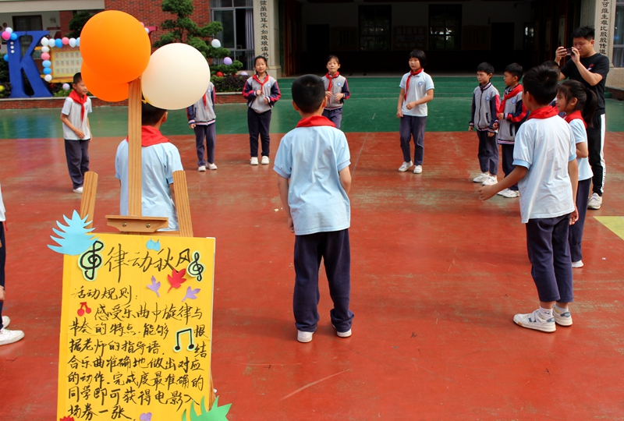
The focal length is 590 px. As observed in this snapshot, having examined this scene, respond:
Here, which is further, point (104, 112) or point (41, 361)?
point (104, 112)

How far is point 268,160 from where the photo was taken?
885 cm

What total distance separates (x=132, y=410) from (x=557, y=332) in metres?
2.46

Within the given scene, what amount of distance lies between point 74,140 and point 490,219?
4960 millimetres

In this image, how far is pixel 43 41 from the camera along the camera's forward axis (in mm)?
18766

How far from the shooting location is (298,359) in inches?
128

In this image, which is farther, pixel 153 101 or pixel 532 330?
pixel 532 330

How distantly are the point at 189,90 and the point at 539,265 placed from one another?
7.27 ft

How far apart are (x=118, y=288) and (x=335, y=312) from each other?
4.71 ft

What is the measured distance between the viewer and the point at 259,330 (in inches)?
142

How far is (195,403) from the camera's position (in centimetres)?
240

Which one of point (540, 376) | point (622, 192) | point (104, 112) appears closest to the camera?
point (540, 376)

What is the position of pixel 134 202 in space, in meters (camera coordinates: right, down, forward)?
(-0.77, -0.04, 2.55)

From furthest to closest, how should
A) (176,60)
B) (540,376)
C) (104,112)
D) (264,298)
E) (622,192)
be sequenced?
1. (104,112)
2. (622,192)
3. (264,298)
4. (540,376)
5. (176,60)

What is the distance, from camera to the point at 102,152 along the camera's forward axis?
1008cm

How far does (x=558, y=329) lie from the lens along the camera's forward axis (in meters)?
3.55

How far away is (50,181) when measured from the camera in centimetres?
800

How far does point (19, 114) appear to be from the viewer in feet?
56.4

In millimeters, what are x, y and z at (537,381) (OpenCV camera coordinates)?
(1139, 867, 2971)

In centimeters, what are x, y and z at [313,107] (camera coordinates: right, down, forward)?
(1, -57, 325)

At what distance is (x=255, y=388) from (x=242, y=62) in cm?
1945

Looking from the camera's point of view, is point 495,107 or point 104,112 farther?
point 104,112

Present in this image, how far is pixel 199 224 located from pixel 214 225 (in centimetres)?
17
